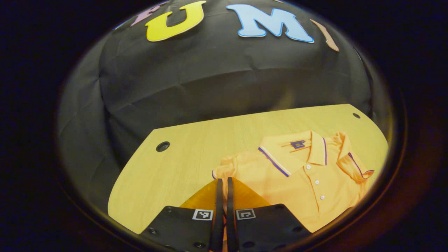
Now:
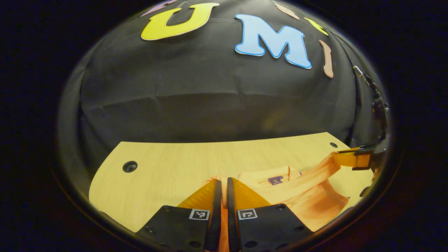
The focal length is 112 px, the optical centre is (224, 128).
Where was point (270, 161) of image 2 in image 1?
[292, 127]
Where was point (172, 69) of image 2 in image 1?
[188, 59]
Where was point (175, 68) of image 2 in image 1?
[191, 57]
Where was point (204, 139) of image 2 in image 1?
[230, 115]
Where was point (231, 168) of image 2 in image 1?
[256, 134]
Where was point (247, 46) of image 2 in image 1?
[248, 30]
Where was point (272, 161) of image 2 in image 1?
[294, 127]
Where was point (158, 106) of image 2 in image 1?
[184, 92]
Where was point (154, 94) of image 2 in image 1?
[178, 82]
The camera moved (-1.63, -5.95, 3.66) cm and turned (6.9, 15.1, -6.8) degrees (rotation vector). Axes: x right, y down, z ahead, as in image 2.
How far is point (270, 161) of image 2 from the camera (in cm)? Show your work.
Same point in image 1: (292, 127)
Lens distortion: too large to triangulate
Depth: about 31.0 cm
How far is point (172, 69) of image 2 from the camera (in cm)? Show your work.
Same point in image 1: (188, 59)
Lens distortion: too large to triangulate
Depth: about 32.1 cm
